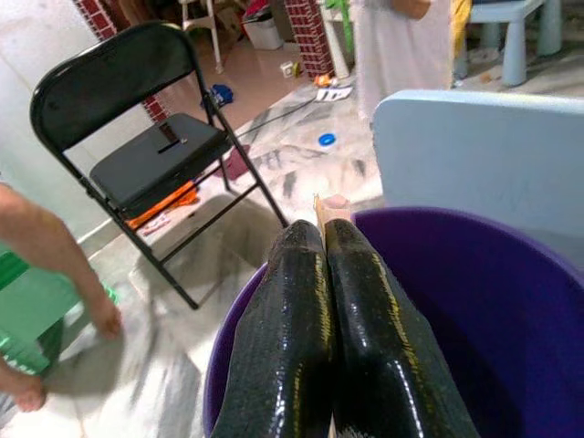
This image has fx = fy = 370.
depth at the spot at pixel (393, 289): 2.6 in
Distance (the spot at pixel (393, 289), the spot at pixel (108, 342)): 51.5 in
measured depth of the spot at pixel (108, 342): 45.8 in
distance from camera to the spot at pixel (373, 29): 32.0 in
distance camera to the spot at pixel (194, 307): 44.1 in
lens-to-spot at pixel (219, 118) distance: 42.6 in
